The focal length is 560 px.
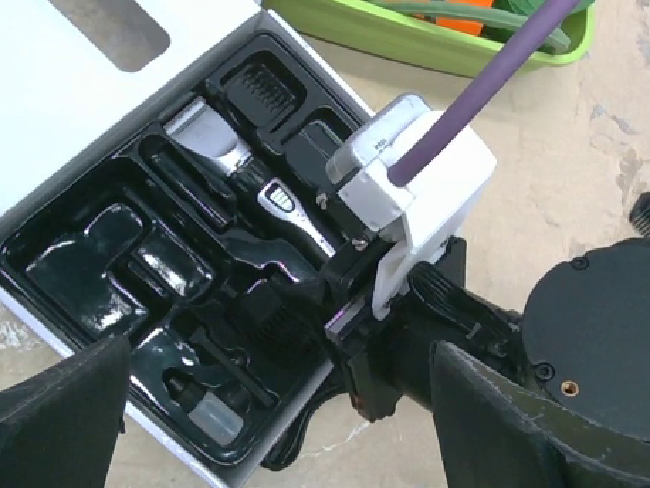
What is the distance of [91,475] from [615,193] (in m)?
0.618

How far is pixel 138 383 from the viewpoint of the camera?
12.71 inches

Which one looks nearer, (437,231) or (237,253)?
(437,231)

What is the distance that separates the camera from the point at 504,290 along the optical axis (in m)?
0.516

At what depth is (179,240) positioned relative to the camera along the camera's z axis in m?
0.385

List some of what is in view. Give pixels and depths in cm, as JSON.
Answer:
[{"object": "case", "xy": [31, 68], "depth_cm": 33.2}]

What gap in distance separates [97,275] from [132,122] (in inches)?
4.12

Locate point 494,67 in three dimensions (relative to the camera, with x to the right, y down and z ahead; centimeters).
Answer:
(4.5, -4.7, 14.8)

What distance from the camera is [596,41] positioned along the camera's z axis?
2.141 feet

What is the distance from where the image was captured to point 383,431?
436 millimetres

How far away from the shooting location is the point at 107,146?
1.152ft

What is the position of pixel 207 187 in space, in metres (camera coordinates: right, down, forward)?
(-0.079, -0.037, 0.371)

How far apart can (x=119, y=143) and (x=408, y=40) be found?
0.255 meters

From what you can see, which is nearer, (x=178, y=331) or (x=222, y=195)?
(x=178, y=331)

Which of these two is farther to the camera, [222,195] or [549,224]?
[549,224]

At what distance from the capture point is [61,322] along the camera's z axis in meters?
0.322

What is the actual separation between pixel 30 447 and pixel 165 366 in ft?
0.816

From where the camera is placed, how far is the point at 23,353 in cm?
34.9
